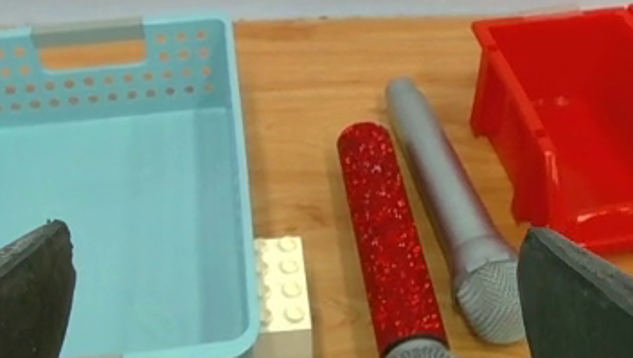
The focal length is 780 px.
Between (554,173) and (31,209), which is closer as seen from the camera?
(554,173)

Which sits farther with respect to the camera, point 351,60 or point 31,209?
point 351,60

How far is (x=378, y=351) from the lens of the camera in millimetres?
430

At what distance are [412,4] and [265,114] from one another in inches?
8.03

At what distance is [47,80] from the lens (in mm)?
576

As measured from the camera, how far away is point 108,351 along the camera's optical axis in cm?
45.8

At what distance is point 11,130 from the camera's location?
23.55 inches

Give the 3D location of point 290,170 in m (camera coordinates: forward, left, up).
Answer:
(0.569, 0.019, 0.007)

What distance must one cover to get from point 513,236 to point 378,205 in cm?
9.7

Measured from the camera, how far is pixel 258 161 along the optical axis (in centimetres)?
57.6

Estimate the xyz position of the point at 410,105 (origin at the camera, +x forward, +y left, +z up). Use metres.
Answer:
(0.576, -0.069, 0.055)

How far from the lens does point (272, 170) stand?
22.40 inches

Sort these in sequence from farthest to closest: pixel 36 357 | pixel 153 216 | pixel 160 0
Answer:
pixel 160 0, pixel 153 216, pixel 36 357

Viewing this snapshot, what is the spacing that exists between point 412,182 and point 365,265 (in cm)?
10.7

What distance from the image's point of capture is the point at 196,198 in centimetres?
54.4

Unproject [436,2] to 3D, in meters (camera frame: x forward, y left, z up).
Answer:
(0.723, -0.111, 0.165)

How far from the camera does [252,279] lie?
1.280 ft

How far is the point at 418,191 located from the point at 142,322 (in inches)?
8.15

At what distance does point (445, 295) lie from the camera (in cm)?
48.4

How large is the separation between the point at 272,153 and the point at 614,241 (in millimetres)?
245

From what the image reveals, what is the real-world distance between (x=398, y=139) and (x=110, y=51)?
0.228m

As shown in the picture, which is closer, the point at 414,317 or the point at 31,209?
the point at 414,317

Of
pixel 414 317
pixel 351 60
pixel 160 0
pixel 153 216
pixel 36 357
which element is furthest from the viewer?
pixel 160 0
